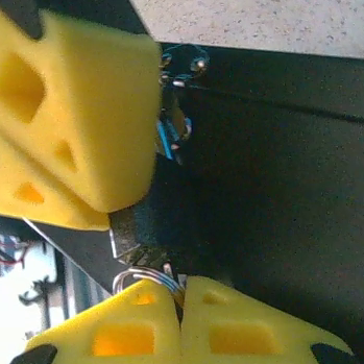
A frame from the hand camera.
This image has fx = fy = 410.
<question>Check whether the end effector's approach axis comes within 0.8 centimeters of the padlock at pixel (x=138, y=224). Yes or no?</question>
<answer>No</answer>
